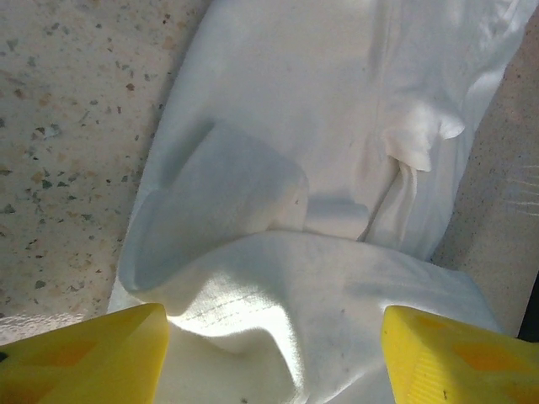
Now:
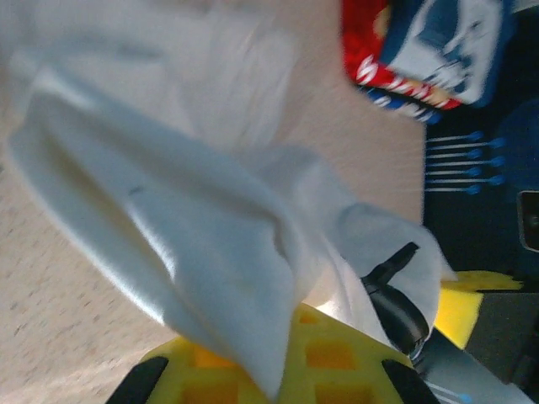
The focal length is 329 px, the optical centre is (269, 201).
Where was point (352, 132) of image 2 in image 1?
[533, 132]
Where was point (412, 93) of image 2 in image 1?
out of view
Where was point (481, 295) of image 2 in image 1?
out of view
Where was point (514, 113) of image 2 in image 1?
out of view
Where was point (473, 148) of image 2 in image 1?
out of view
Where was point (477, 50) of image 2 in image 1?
out of view
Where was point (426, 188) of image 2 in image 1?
out of view
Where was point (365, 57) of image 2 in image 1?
out of view
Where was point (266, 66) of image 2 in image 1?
[501, 18]
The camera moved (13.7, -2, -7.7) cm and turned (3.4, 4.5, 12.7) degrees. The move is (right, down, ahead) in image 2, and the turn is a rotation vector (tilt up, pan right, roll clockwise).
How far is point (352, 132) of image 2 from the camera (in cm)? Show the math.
In image 1: (533, 132)
Lens distortion: small
With the camera's turn undone = (533, 132) rotated by (-3.4, -4.5, -12.7) degrees = (472, 106)
Disparity in x = 472 - 352 = 120 px
Pixels from centre = 472 - 269 = 203 px
Depth = (focal length * move right - pixels from centre * move ahead) / disparity = (329 * 13.7 - 203 * (-7.7)) / 120 = (4507.3 - (-1563.1)) / 120 = 6070.4 / 120 = 50.6 cm
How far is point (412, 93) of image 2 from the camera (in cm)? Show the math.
In image 1: out of view, so can't triangulate
Estimated depth: about 50.9 cm
